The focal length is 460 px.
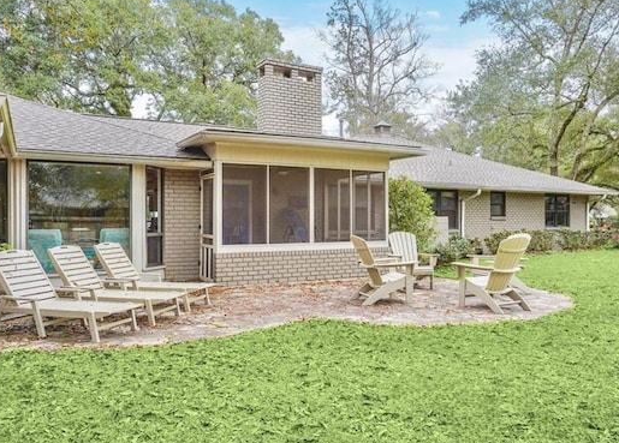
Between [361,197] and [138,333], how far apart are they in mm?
5607

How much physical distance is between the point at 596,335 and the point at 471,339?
1578mm

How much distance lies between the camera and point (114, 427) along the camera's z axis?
3190mm

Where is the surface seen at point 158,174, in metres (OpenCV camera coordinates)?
(-2.94, -0.92, 9.05)

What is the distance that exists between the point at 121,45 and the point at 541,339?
22.4 metres

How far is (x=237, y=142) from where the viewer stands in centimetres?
838

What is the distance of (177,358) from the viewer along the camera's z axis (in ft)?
15.2

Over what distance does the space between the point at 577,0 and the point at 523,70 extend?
4.00 metres

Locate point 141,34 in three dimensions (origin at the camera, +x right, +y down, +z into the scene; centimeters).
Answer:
(-791, -885, 2172)

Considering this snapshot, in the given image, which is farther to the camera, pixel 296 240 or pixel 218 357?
pixel 296 240

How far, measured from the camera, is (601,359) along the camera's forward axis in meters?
4.52

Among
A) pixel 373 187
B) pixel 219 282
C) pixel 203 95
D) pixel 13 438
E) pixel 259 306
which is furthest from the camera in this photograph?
pixel 203 95

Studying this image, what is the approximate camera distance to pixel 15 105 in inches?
369

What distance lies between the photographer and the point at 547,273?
1112cm

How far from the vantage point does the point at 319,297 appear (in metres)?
7.93

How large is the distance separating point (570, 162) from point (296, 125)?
25.0 m

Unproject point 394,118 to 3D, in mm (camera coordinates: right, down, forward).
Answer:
(5695, -6889, 30062)

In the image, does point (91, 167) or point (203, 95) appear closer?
point (91, 167)

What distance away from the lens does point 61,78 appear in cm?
2038

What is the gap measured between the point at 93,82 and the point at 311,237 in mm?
17185

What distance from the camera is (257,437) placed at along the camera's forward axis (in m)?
3.04

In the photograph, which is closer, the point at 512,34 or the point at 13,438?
the point at 13,438

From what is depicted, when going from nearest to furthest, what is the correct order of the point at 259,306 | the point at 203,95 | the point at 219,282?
the point at 259,306
the point at 219,282
the point at 203,95
